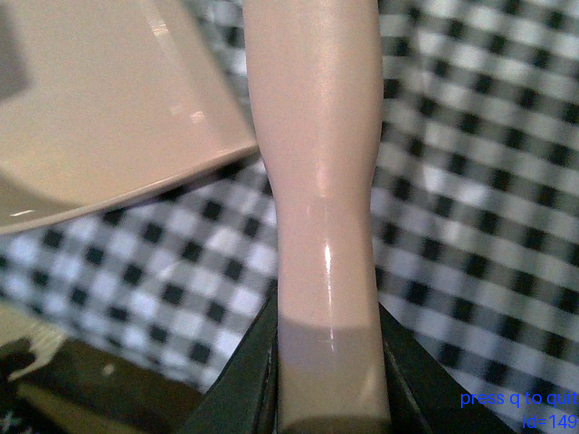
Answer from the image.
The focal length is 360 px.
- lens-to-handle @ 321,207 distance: 83 millimeters
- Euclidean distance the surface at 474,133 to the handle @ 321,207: 111 millimeters
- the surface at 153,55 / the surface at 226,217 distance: 85 millimeters
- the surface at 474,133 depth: 158 millimeters
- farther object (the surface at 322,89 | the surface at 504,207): The surface at 504,207
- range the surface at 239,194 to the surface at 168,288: 51 millimeters
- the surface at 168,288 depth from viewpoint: 157 millimeters
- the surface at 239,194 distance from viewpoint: 158 millimeters
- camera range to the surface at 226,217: 158 millimeters
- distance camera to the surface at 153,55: 168 millimeters
